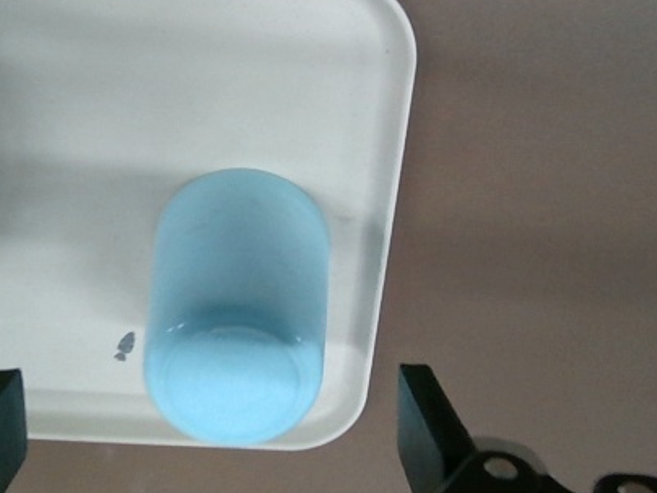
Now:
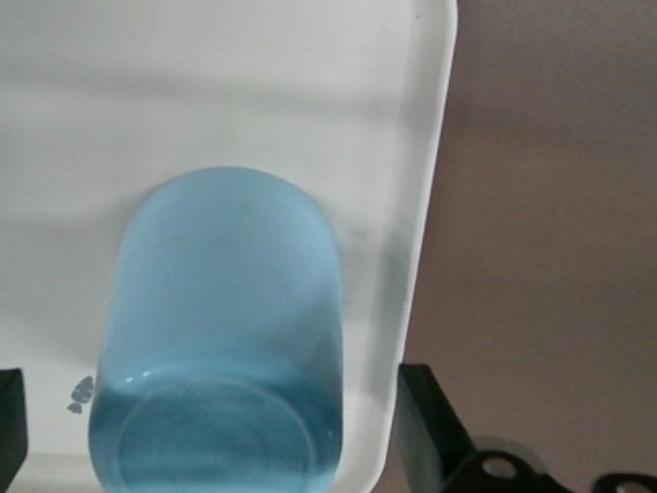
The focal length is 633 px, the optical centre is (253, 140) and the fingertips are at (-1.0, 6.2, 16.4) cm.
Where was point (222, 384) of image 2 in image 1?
[237, 332]
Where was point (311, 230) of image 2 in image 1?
[304, 218]
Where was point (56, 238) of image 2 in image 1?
[106, 224]
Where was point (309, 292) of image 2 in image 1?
[299, 265]
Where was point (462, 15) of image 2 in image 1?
[421, 52]
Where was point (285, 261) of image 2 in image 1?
[282, 242]
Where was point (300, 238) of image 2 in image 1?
[294, 225]
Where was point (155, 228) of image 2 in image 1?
[183, 218]
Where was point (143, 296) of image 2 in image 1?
[179, 269]
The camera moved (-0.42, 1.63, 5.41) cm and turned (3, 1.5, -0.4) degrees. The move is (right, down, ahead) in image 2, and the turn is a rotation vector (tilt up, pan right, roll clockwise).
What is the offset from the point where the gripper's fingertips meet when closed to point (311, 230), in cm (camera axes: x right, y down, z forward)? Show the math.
Match in image 1: (304, 218)
Lens distortion: small
Without the rotation = (304, 218) rotated by (-3, -1.5, 0.4) degrees = (287, 252)
Shift in x = 287 - 311 = -24 px
Pixels from centre = 287 - 253 = 34 px
Depth = (focal length · move right - pixels from centre · move ahead) / shift = (633 · (-0.42) - 34 · 5.41) / (-24) = (-265.86 - 183.94) / (-24) = -449.8 / (-24) = 18.7 cm
Right of the camera = (x - centre x) · depth / focal length = (311 - 253) · 18.7 / 633 = 1.7 cm
Down from the camera = (y - centre y) · depth / focal length = (230 - 140) · 18.7 / 633 = 2.7 cm
Offset = (right, down, depth) - fingertips = (1.7, 2.7, 18.7) - (-1.0, 6.2, 16.4) = (2.7, -3.5, 2.3) cm
Would closing now pinch that exact spot? no
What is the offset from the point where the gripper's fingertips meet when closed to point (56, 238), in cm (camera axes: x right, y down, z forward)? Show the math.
Match in image 1: (106, 224)
Lens distortion: small
Without the rotation = (106, 224) rotated by (-3, -1.5, 0.4) degrees = (86, 258)
Shift in x = 86 - 56 = 30 px
Pixels from centre = 86 - 253 = -167 px
Depth = (focal length · move right - pixels from centre · move ahead) / shift = (633 · (-0.42) - (-167) · 5.41) / 30 = (-265.86 - (-903.47)) / 30 = 637.61 / 30 = 21.3 cm
Right of the camera = (x - centre x) · depth / focal length = (56 - 253) · 21.3 / 633 = -6.6 cm
Down from the camera = (y - centre y) · depth / focal length = (238 - 140) · 21.3 / 633 = 3.3 cm
Offset = (right, down, depth) - fingertips = (-6.6, 3.3, 21.3) - (-1.0, 6.2, 16.4) = (-5.6, -2.9, 4.9) cm
Would closing now pinch that exact spot? no
